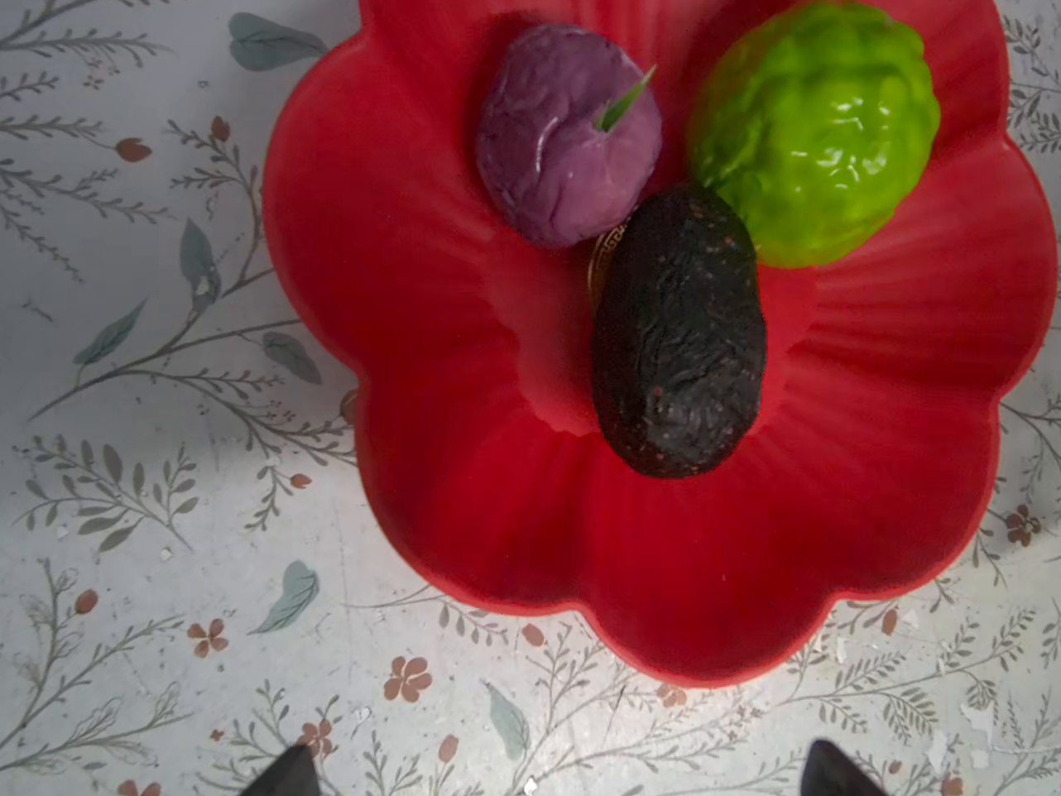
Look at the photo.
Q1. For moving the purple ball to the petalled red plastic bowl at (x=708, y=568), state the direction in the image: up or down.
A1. Down.

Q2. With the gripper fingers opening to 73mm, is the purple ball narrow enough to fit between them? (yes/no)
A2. Yes.

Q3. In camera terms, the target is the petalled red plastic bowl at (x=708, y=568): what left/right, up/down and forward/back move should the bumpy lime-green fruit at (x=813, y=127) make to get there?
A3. Left 19mm, down 125mm, forward 42mm.

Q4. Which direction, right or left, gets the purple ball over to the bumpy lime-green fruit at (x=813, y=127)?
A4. Right.

